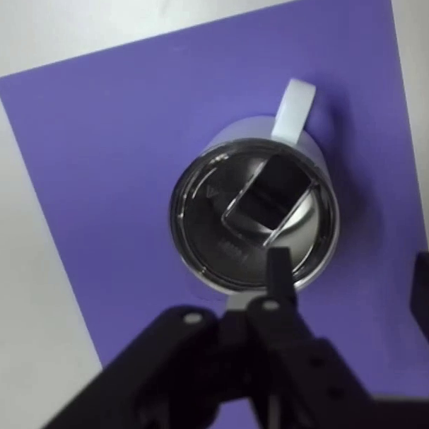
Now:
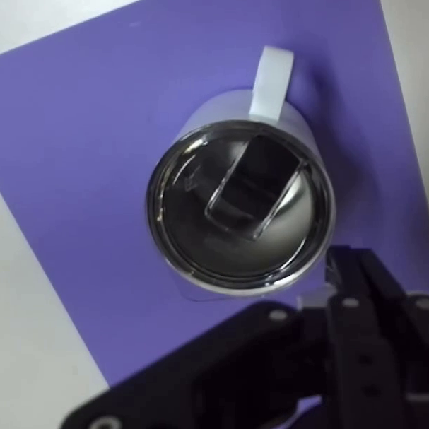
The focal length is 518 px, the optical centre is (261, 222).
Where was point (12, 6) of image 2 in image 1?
[69, 23]
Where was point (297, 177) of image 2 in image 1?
[307, 195]
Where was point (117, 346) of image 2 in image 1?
[123, 343]
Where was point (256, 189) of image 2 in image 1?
[270, 201]
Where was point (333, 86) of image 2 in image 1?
[348, 120]
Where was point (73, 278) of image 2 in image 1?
[91, 274]
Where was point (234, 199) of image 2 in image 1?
[249, 209]
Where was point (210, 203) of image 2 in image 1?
[227, 211]
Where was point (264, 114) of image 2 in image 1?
[284, 136]
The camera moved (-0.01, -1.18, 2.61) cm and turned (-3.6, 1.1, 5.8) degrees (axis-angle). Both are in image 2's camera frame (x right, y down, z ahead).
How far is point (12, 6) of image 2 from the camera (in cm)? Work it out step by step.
In image 1: (69, 23)
Lens distortion: small
With the camera's turn undone = (69, 23) rotated by (3.6, -1.1, -5.8) degrees = (31, 5)
Parallax in x = 31 − 12 = 19 px
Pixels from centre = 31 − 261 = -230 px
Depth = (focal length × move right − pixels from centre × move ahead) / parallax = (518 × (-0.01) − (-230) × 2.61) / 19 = (-5.18 − (-600.3)) / 19 = 595.12 / 19 = 31.3 cm
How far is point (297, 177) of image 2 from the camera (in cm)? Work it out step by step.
In image 1: (307, 195)
Lens distortion: small
With the camera's turn undone = (307, 195) rotated by (3.6, -1.1, -5.8) degrees = (293, 158)
Parallax in y = 158 − 177 = -19 px
Pixels from centre = 158 − 222 = -64 px
Depth = (focal length × move down − pixels from centre × move ahead) / parallax = (518 × (-1.18) − (-64) × 2.61) / (-19) = (-611.24 − (-167.04)) / (-19) = -444.2 / (-19) = 23.4 cm
